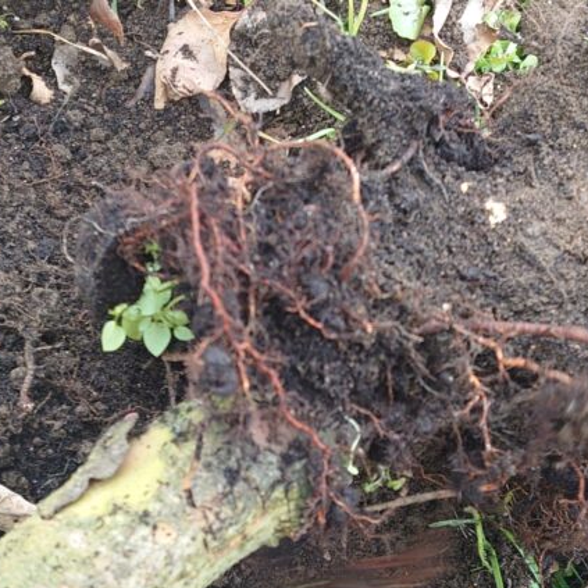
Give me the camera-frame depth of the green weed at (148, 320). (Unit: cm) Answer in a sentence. It's 43.6 cm away.
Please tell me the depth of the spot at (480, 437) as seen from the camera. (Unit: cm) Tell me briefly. Approximately 45.5 cm.
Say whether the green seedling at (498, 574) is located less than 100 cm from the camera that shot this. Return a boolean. True
